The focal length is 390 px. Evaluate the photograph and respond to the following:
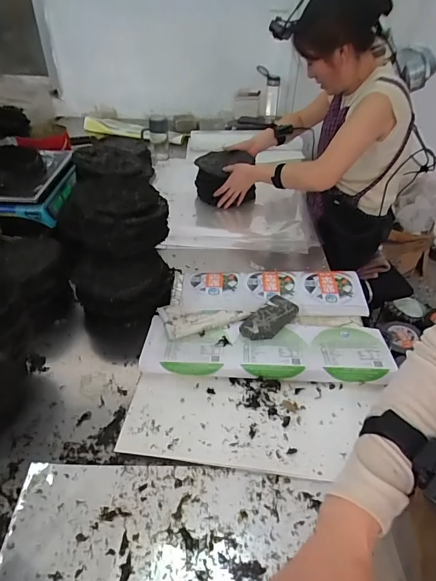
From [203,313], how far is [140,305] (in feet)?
0.49

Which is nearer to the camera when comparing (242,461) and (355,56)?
(242,461)

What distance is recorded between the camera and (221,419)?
2.359ft

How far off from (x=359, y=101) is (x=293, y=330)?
2.318 ft

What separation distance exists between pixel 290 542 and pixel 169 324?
1.502 feet

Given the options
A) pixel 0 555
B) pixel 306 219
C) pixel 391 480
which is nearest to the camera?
pixel 391 480

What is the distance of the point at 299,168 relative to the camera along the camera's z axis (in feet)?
3.52

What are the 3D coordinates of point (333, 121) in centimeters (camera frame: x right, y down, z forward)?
(36.1, -53.0, 122.3)

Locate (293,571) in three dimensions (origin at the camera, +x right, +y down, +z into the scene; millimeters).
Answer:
(59, 219, 304)

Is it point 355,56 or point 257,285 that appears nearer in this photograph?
point 257,285

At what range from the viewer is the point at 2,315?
0.61 meters

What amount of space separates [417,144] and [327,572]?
1211 mm

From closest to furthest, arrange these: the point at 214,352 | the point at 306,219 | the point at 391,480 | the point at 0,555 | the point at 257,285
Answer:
the point at 391,480 → the point at 0,555 → the point at 214,352 → the point at 257,285 → the point at 306,219

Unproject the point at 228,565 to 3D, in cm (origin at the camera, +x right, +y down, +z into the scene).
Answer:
(1.5, 38.1, 54.1)

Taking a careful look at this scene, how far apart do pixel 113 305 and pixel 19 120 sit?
1.916 feet

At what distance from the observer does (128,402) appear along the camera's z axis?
29.32 inches

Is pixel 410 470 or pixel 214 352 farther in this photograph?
pixel 214 352

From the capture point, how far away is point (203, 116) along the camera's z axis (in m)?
2.23

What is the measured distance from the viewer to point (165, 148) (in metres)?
1.80

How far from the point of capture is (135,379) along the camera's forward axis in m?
0.78

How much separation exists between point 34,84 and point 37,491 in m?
2.16

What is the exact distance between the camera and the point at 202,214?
1.34 m

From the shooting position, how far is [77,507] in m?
0.59
